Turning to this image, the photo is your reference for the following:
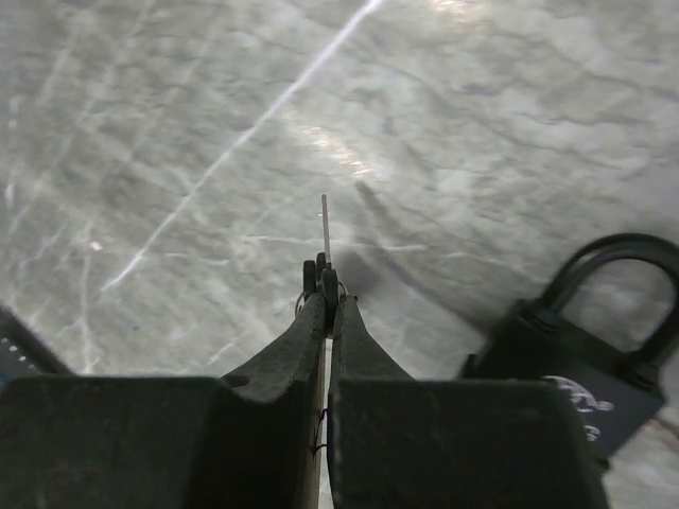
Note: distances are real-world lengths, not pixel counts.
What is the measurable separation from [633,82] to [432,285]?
0.095 meters

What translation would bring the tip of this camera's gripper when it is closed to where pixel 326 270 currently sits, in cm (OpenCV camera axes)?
(-0.3, -1.1, 1.2)

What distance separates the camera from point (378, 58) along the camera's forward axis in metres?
0.152

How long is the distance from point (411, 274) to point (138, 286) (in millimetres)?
178

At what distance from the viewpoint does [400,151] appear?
0.160 m

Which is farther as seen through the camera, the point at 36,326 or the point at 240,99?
the point at 36,326

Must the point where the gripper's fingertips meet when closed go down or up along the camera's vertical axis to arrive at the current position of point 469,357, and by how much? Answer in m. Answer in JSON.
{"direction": "down", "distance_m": 0.024}

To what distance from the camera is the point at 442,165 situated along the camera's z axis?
155mm

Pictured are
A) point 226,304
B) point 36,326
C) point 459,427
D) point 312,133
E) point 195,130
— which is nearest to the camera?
point 459,427

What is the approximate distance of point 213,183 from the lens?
205mm

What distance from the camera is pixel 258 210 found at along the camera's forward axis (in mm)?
198

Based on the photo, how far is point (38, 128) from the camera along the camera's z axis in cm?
25.2

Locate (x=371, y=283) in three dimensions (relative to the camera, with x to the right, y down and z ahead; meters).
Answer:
(0.011, 0.014, 0.184)

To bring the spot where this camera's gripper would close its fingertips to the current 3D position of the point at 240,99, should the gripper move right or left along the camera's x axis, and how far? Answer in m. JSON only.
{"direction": "left", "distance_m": 0.042}

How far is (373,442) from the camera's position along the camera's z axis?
31 mm

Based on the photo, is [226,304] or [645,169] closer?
[645,169]

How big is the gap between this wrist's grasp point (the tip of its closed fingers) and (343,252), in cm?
4.1

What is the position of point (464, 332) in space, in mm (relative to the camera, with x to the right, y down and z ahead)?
(48, 33, 172)

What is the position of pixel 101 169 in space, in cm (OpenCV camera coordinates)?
(-14.2, -4.8, 23.8)

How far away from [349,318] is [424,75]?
91 millimetres

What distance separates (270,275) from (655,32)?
0.564 feet

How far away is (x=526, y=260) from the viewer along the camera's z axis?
152 mm

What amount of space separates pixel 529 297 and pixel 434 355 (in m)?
0.049

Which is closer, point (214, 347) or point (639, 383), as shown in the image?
point (639, 383)

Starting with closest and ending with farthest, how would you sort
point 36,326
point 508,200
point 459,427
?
point 459,427 → point 508,200 → point 36,326

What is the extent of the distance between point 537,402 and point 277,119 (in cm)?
16.7

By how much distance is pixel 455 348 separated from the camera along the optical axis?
0.176 meters
